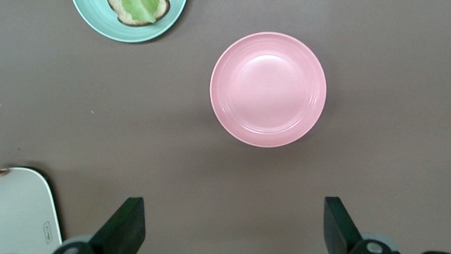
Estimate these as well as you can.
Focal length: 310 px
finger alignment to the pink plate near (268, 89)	right: 3.5 cm and up: 2.7 cm
